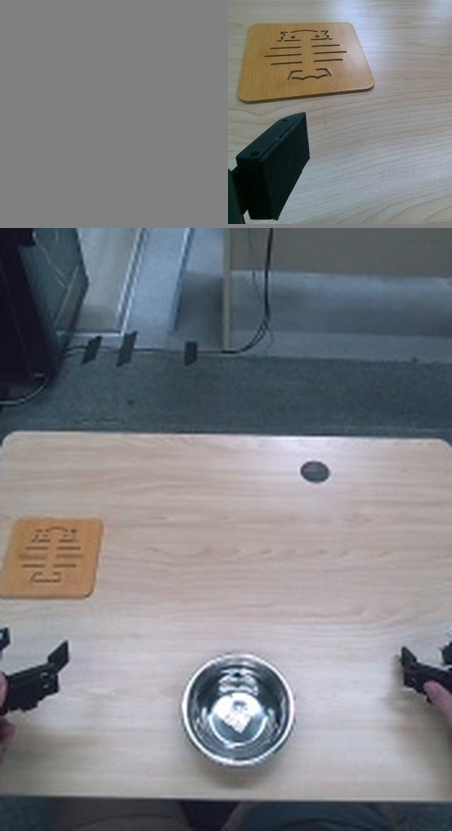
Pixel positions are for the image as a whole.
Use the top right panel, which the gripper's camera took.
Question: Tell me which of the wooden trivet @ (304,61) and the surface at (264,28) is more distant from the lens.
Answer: the surface at (264,28)

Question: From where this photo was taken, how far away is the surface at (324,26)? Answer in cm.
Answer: 29.6 cm

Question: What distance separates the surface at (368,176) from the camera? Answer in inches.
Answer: 6.4 in

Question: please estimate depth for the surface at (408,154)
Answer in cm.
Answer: 17.4 cm

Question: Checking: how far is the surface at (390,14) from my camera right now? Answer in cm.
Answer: 33.5 cm

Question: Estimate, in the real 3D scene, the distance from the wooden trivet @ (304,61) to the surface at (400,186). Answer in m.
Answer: 0.175 m

